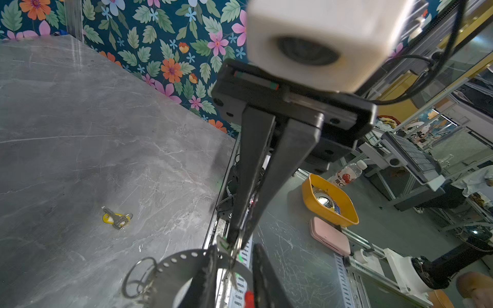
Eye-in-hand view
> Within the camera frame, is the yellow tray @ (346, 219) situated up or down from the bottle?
down
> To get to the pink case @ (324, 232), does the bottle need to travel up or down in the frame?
down
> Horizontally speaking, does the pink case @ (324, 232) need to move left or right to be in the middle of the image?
left
